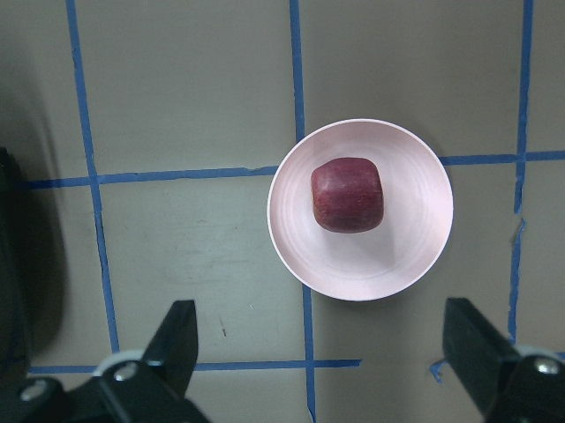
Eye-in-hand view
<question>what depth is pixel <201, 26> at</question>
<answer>438 mm.</answer>
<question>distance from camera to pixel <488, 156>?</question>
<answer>451 mm.</answer>
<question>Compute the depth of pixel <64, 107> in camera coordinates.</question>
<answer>458 mm.</answer>
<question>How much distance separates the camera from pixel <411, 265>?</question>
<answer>458 mm.</answer>
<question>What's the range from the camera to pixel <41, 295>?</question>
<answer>500 mm.</answer>
